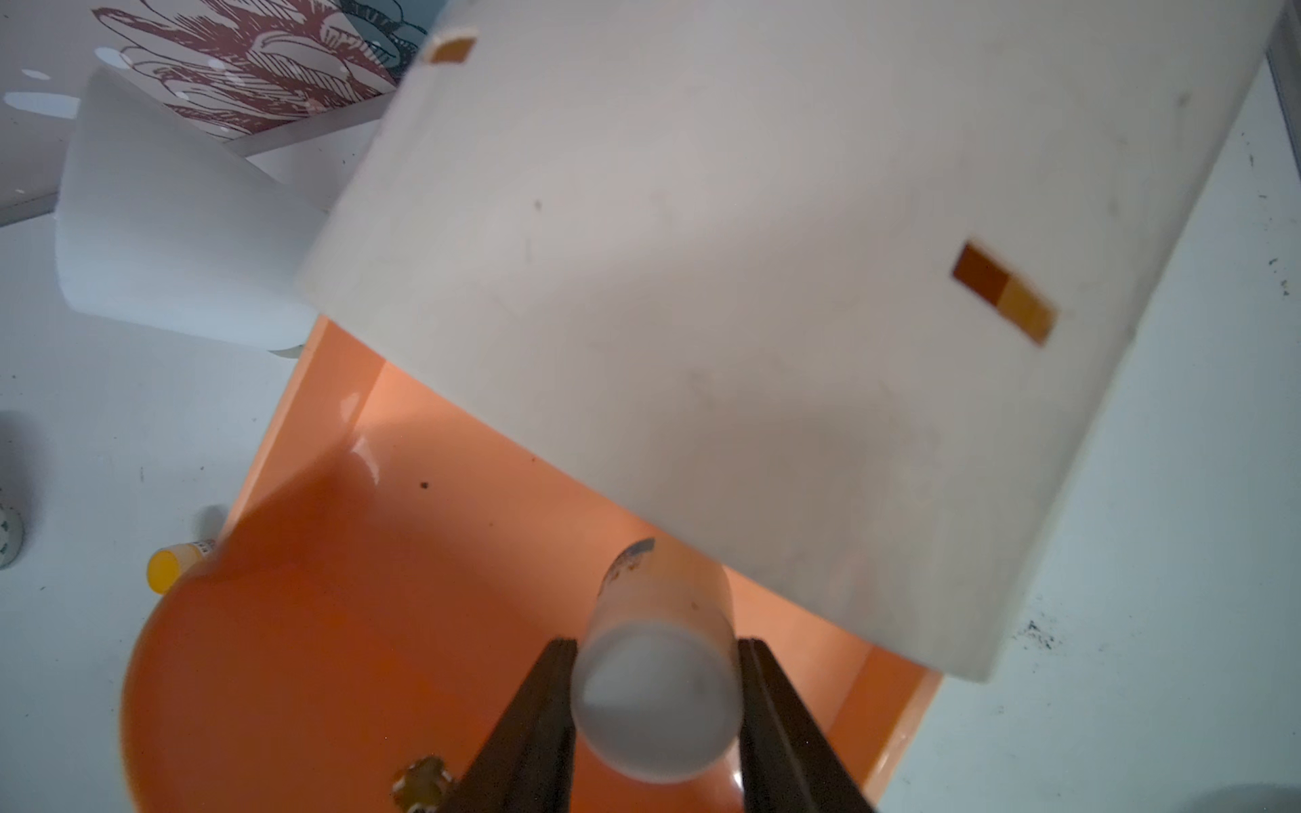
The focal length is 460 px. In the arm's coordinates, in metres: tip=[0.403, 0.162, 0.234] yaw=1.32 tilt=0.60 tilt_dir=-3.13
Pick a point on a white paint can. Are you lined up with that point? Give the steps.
White paint can: pixel (654, 703)
Going straight down, the gripper lands at: (655, 662)
Gap right in the image ~ 0.002 m
Gap up in the image ~ 0.000 m
Image right, in the arm's axes = (cos(yaw), sin(yaw)) = (cos(1.32), sin(1.32)) = (0.248, 0.969)
Image up, in the arm's axes = (-sin(yaw), cos(yaw)) = (-0.969, 0.248)
Move = gap right * image right + gap up * image up = 0.002 * (0.248, 0.969) + 0.000 * (-0.969, 0.248) = (0.000, 0.002) m
Goal = tip + move = (0.403, 0.162) + (0.000, 0.002) = (0.403, 0.164) m
Length of the move = sqrt(0.000**2 + 0.002**2) = 0.002 m
Lined up (within 0.02 m)? 0.002 < 0.02, so yes
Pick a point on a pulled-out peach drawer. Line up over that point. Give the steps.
Pulled-out peach drawer: pixel (338, 634)
Going straight down, the gripper lands at: (655, 662)
Gap right in the image ~ -0.111 m
Gap up in the image ~ -0.015 m, ignoring height (the point only appears above the landing spot because of the viewpoint)
Image right, in the arm's axes = (cos(yaw), sin(yaw)) = (cos(1.32), sin(1.32)) = (0.248, 0.969)
Image up, in the arm's axes = (-sin(yaw), cos(yaw)) = (-0.969, 0.248)
Move = gap right * image right + gap up * image up = -0.111 * (0.248, 0.969) + (-0.015) * (-0.969, 0.248) = (-0.013, -0.111) m
Goal = tip + move = (0.403, 0.162) + (-0.013, -0.111) = (0.390, 0.051) m
Length of the move = sqrt((-0.013)**2 + (-0.111)**2) = 0.112 m
Lined up already (within 0.02 m)? 0.112 >= 0.02, so no
